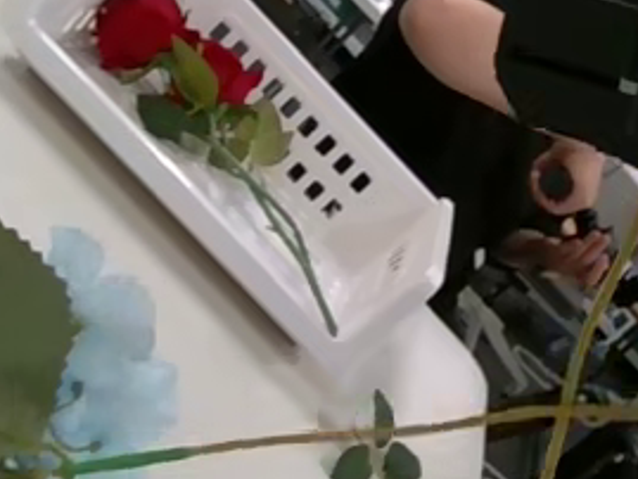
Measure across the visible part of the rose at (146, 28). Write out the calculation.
Real size ≈ 7.0 cm
Opposite edges: (97, 35), (184, 23)
Size in the image = √((184 - 97)² + (35 - 23)²) = 88 px
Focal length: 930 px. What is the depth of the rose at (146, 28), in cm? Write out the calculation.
Distance = focal length × real size / size in the image = 930 × 7.0 / 88 = 74.0 cm
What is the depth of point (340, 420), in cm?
68.2
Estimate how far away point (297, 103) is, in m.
0.910
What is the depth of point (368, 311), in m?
0.733
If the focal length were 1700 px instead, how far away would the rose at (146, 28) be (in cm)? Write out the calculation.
Distance = focal length × real size / size in the image = 1700 × 7.0 / 88 = 135.2 cm
